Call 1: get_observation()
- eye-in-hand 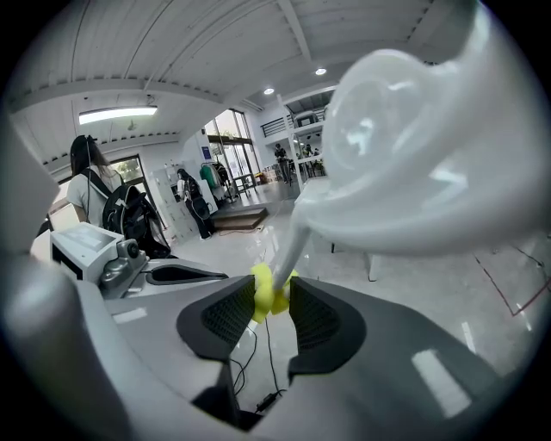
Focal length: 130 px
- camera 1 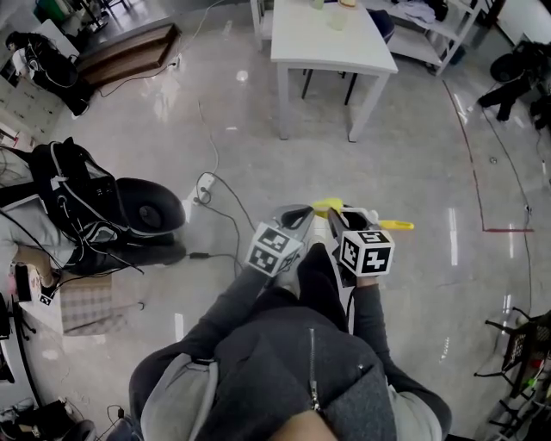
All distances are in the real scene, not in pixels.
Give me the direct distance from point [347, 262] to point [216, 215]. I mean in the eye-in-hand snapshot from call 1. ~10.8 feet
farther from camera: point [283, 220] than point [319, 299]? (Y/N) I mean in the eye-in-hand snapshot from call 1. Y
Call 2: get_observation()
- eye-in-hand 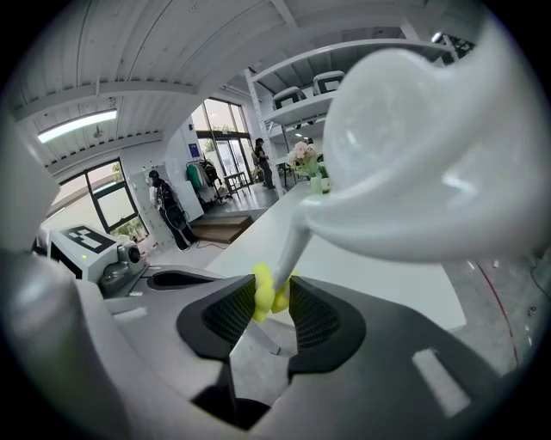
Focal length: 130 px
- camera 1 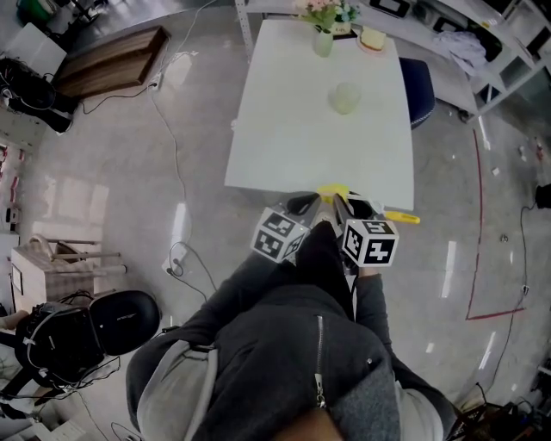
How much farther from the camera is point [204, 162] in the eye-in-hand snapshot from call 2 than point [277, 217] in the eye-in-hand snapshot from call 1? 2.0 feet
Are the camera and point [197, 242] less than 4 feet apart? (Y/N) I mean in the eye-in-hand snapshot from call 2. N
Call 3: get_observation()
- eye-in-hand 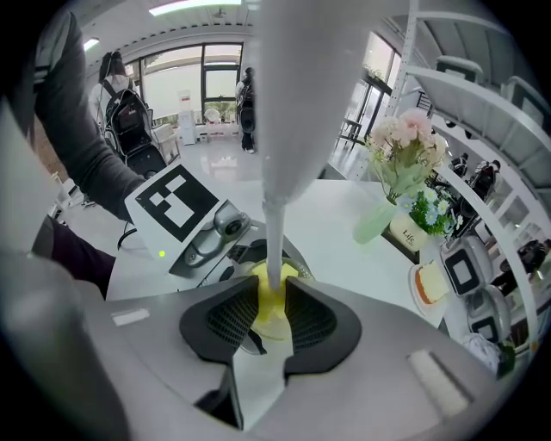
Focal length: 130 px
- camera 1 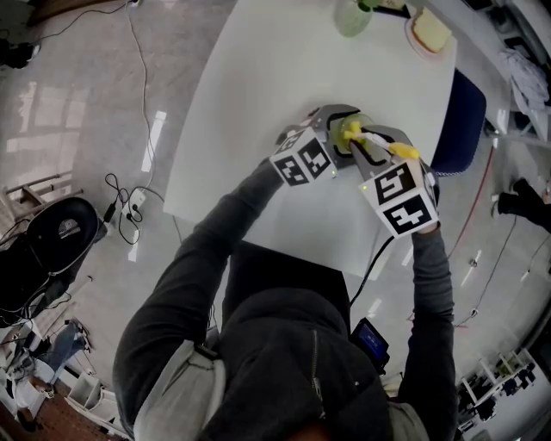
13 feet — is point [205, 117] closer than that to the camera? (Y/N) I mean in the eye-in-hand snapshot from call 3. Y
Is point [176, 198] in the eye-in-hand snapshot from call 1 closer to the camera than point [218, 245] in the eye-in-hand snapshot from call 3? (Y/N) N
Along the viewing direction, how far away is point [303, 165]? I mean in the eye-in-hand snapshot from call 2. ~2.0 feet
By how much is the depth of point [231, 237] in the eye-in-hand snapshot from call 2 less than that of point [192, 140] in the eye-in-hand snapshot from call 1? 4.1 feet
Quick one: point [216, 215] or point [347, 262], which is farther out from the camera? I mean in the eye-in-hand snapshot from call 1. point [216, 215]
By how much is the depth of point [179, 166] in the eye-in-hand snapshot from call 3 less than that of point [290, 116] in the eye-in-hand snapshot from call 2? 3.2 feet
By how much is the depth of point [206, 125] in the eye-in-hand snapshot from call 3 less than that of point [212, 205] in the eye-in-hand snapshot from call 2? 3.9 feet
